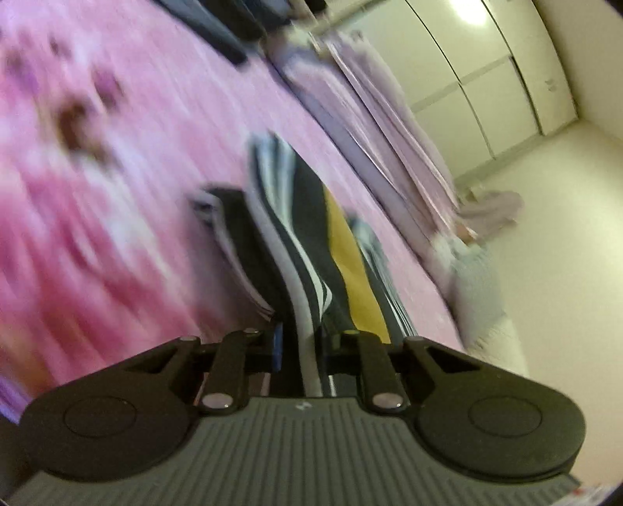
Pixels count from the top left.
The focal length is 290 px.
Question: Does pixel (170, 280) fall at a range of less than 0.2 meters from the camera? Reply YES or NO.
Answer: YES

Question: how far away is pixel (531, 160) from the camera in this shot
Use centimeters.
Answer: approx. 186.3 centimeters

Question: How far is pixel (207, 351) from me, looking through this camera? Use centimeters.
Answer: approx. 8.9 centimeters

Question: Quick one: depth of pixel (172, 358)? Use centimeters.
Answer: approx. 7.8 centimeters

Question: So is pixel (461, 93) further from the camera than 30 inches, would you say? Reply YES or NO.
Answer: YES

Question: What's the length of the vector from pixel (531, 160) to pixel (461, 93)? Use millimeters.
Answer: approx. 864 millimeters

